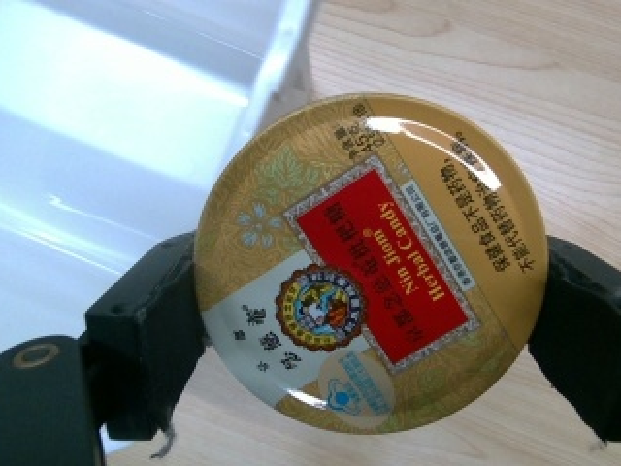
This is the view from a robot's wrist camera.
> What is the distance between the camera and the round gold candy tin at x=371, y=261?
~7.4 centimeters.
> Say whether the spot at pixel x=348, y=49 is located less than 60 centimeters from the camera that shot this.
Yes.
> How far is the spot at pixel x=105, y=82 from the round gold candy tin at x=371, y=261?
~23.9 centimeters.
